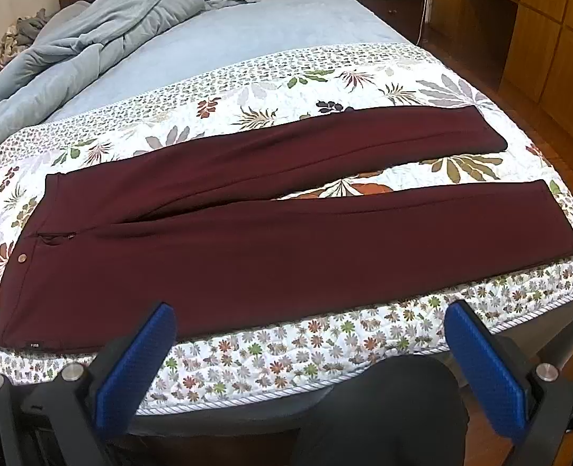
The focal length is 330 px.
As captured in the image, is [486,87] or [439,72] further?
[486,87]

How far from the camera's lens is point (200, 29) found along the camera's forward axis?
1035 millimetres

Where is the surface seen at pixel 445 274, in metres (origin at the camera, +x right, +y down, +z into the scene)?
(0.172, 0.048, 0.322)

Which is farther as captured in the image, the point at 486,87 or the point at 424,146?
the point at 486,87

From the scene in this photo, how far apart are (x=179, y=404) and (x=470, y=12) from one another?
229.5 centimetres

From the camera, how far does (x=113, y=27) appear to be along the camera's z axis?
921mm

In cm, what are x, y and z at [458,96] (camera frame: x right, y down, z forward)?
(34.2, -27.1, 54.3)

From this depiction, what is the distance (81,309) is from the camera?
1.148 ft

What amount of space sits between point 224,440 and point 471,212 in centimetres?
67.9

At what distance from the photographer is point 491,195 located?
368 millimetres

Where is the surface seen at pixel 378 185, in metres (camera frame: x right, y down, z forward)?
(0.123, -0.063, 0.417)

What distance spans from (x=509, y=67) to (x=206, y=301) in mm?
1820

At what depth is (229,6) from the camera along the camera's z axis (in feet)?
3.991

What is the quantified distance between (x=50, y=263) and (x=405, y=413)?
497 mm

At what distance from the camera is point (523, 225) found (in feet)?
1.098

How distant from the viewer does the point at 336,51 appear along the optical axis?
0.725 m

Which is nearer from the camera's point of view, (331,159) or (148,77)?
(331,159)

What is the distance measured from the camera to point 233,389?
0.302 m

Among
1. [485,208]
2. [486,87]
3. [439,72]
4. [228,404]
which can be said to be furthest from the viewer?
[486,87]

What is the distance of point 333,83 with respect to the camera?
0.606 metres

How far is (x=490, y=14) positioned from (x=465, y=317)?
7.388ft

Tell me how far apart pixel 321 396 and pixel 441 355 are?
0.135 metres

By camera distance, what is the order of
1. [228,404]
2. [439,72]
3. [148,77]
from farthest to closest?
[148,77]
[439,72]
[228,404]
